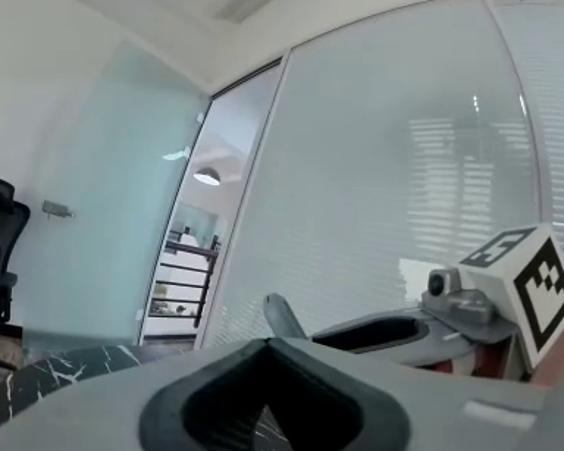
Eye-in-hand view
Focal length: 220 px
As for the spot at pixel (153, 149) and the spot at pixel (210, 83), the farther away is the spot at pixel (210, 83).
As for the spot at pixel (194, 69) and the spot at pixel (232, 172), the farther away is the spot at pixel (232, 172).
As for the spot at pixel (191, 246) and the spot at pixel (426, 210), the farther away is the spot at pixel (191, 246).
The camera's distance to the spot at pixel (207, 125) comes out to 2.11m.
